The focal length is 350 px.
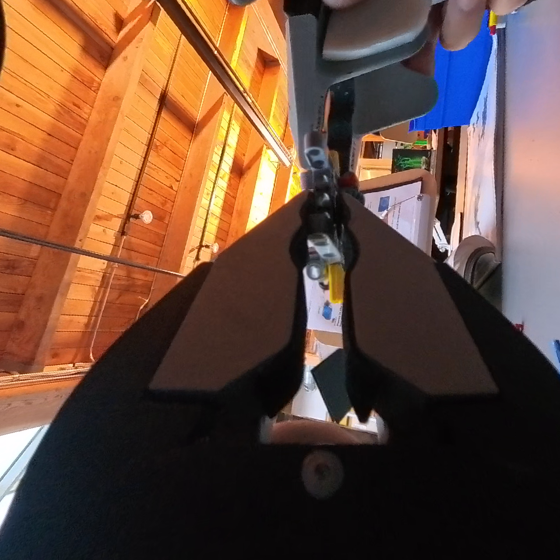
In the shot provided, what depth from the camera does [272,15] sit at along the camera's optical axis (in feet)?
13.93

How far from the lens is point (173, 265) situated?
13.081 ft

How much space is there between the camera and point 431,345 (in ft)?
0.24

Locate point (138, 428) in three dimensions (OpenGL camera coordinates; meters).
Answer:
(-0.022, -0.023, -0.067)

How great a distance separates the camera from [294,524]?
1.98 inches

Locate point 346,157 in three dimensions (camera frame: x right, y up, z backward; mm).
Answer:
(36, 65, -174)

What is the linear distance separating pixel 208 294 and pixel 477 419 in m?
0.06

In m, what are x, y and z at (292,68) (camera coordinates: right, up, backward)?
(0.006, 0.088, -0.135)

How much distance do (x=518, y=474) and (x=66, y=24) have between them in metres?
3.67

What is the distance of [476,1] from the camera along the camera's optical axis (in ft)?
0.42

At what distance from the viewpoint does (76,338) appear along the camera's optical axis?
331.6 cm

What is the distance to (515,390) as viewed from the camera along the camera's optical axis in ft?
0.21

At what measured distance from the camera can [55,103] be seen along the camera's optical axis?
2743mm

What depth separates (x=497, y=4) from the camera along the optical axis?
0.430 feet
